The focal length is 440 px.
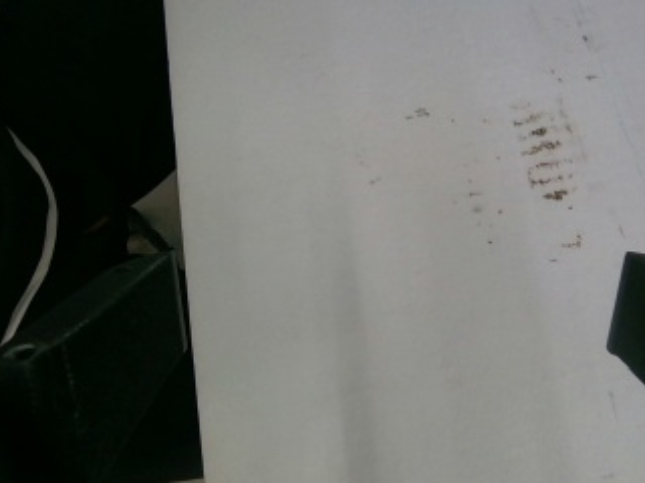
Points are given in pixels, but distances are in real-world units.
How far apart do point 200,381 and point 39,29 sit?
14.05 inches

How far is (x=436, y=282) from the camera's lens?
0.855ft

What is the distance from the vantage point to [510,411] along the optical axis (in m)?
0.243

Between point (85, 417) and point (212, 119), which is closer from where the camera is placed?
point (85, 417)

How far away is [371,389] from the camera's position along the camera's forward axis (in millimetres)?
248

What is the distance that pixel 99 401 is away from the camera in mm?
70

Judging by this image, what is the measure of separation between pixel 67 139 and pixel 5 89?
2.37 inches

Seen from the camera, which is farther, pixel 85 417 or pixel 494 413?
pixel 494 413

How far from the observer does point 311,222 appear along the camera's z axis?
0.271 m

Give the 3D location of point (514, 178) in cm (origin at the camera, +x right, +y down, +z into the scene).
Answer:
(12.5, -4.1, 27.5)

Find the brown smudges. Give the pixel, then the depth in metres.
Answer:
(545, 151), 0.278 metres

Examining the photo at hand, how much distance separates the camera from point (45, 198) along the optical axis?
37.0 cm

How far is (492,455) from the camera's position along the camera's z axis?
0.783 ft

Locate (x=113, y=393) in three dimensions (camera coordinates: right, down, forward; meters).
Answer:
(-0.034, 0.025, 0.073)

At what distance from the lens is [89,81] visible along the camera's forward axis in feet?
1.326

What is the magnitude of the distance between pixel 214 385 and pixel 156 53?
1.064ft

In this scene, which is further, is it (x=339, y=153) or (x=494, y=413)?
(x=339, y=153)

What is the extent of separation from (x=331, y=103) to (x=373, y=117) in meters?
0.029
